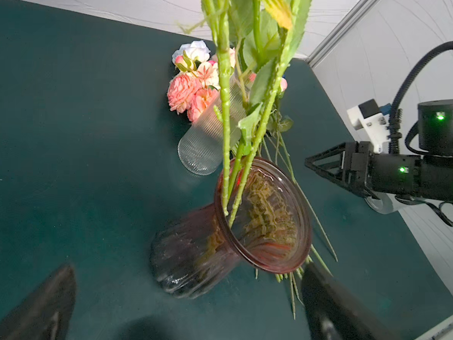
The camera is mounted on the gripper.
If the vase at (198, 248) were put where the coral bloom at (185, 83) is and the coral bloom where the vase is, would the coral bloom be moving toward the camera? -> yes
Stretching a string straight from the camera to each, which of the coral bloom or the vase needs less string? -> the vase
